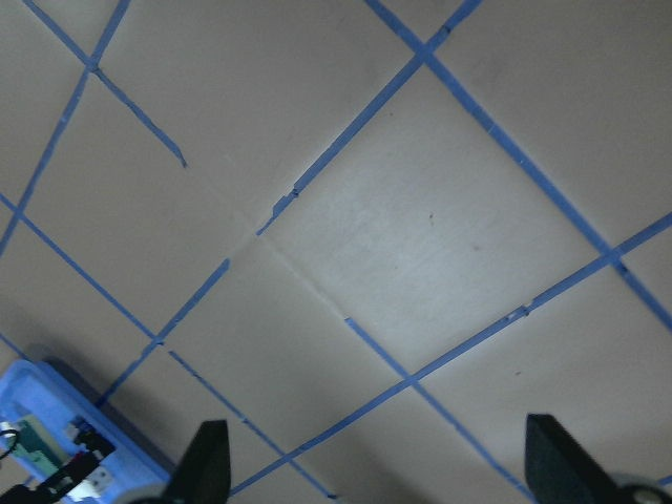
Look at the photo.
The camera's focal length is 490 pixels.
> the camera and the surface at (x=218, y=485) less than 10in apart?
yes
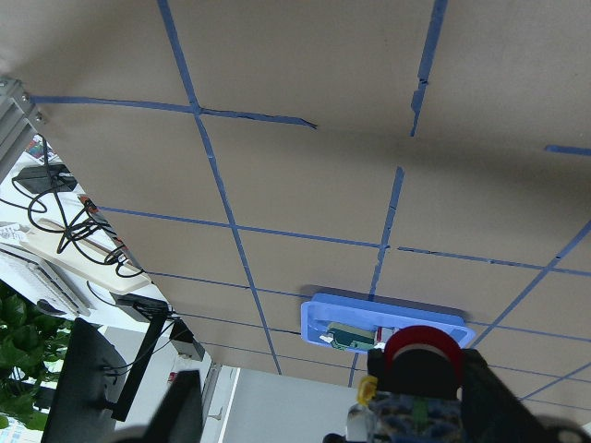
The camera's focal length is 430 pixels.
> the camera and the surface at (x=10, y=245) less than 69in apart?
yes
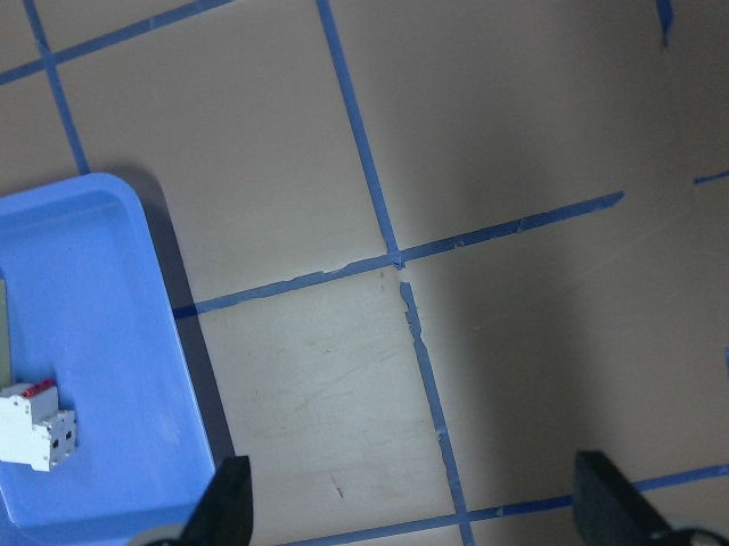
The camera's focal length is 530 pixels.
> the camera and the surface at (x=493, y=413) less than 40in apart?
yes
